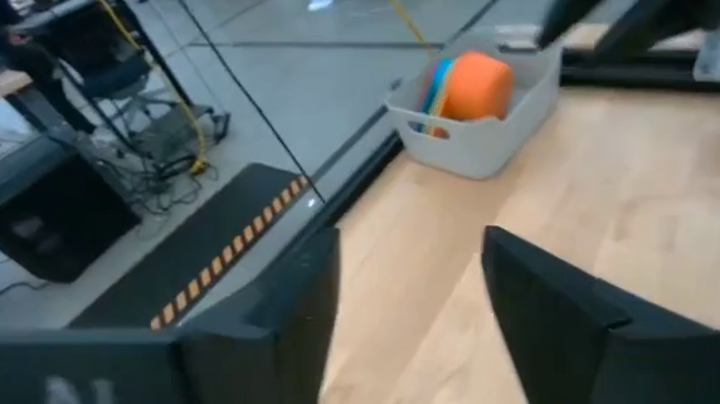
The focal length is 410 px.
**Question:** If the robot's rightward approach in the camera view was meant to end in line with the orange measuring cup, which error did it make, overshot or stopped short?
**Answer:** stopped short

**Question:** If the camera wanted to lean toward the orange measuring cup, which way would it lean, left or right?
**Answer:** right

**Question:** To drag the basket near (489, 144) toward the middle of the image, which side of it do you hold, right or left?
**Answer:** left

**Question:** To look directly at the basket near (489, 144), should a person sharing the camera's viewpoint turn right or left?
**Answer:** right

